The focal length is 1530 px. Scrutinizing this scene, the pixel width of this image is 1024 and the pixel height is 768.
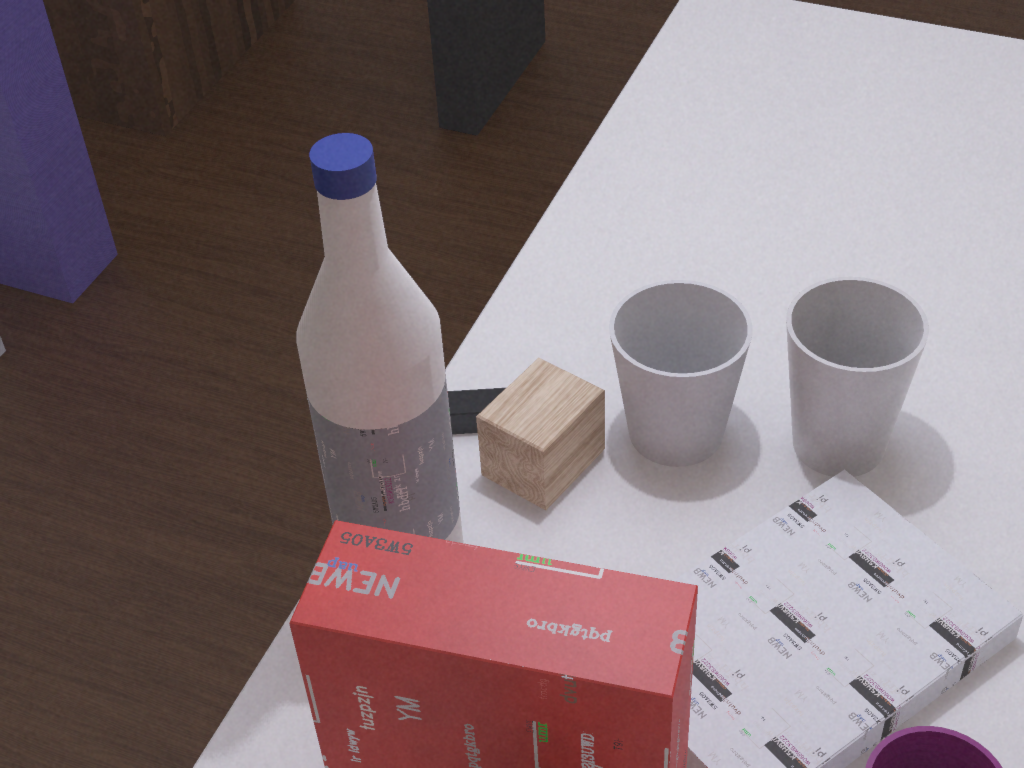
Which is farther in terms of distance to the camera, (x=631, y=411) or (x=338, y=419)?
(x=631, y=411)

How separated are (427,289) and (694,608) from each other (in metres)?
1.73

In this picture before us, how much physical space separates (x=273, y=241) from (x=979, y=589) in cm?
175.0

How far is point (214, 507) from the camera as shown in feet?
6.77

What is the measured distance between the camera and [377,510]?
2.793 ft

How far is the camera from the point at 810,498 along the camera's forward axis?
3.032 feet

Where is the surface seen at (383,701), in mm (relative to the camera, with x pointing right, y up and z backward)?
(-57, -142, -685)

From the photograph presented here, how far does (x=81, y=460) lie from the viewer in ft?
7.01

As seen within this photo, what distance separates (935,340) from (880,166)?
0.20 meters

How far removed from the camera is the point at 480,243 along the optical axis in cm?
243.2

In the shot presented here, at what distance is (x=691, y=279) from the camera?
3.624 feet

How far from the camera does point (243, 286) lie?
7.823 ft

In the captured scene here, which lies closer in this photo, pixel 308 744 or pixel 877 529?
pixel 308 744

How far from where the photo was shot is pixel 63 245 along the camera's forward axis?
2.31 meters

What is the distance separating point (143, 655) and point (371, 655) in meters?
1.32

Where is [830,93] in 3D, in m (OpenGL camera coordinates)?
(0.262, 0.239, -1.260)

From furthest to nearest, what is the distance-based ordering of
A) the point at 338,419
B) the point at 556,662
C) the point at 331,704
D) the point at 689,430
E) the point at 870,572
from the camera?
the point at 689,430 → the point at 870,572 → the point at 338,419 → the point at 331,704 → the point at 556,662
